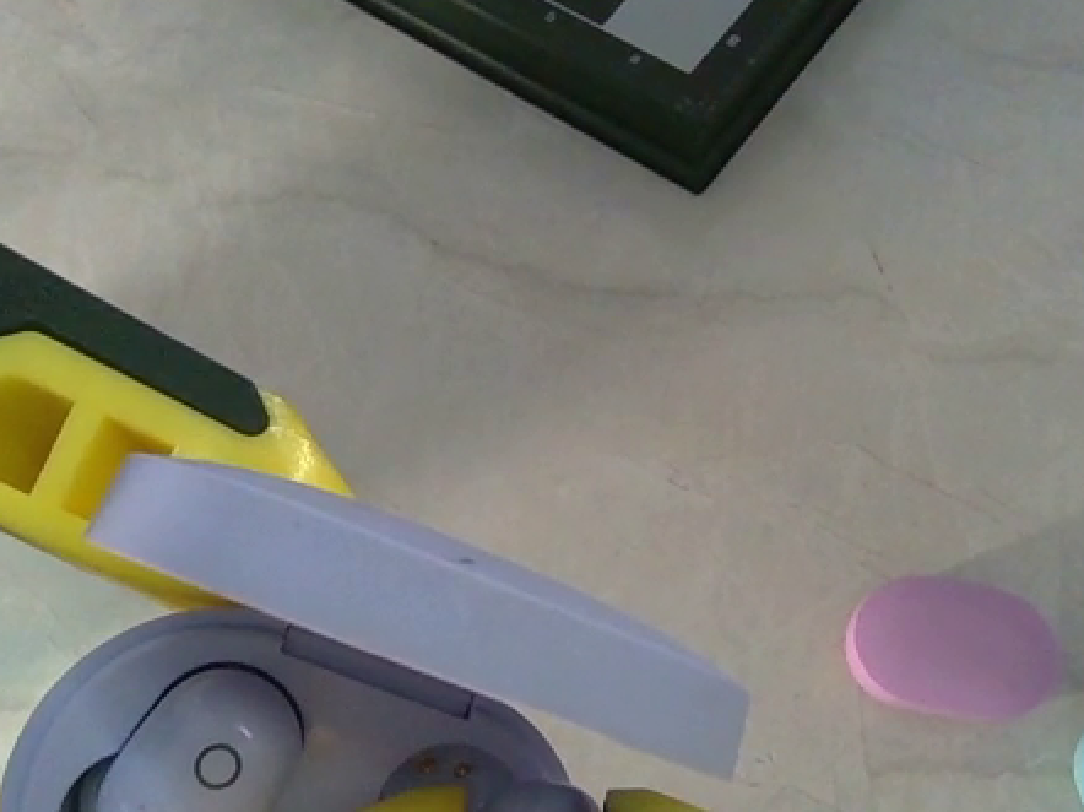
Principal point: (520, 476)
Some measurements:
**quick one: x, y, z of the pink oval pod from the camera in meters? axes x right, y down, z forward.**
0.129, 0.051, 0.288

